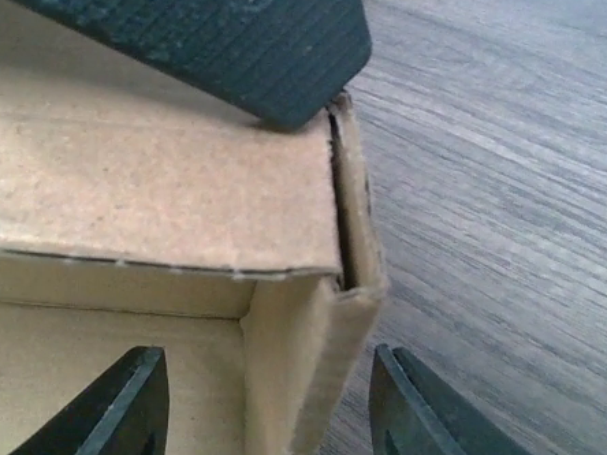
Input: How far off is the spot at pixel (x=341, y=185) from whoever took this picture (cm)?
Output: 6.5 cm
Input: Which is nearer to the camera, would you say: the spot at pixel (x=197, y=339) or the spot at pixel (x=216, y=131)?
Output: The spot at pixel (x=216, y=131)
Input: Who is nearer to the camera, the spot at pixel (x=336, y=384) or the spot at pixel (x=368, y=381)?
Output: The spot at pixel (x=336, y=384)
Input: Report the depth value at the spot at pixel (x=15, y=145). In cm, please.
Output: 5.7 cm
